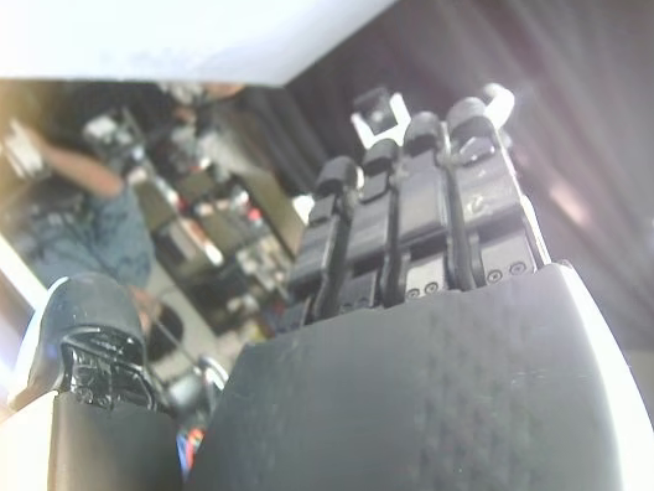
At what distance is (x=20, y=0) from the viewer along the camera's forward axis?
0.781 feet

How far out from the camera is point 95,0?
0.913 ft

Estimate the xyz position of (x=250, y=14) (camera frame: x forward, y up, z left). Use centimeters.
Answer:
(43.7, 24.6, 8.1)

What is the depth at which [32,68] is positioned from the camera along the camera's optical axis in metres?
0.304

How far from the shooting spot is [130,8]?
309mm

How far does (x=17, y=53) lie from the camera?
0.915 feet

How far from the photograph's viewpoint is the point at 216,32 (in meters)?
0.430

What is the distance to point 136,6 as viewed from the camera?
313mm

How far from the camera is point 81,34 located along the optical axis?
0.303m

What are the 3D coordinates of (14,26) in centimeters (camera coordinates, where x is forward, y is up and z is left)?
(25.3, 13.5, 19.3)

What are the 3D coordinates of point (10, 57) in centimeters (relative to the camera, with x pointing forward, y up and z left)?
(27.7, 12.6, 21.3)

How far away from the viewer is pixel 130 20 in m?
0.325
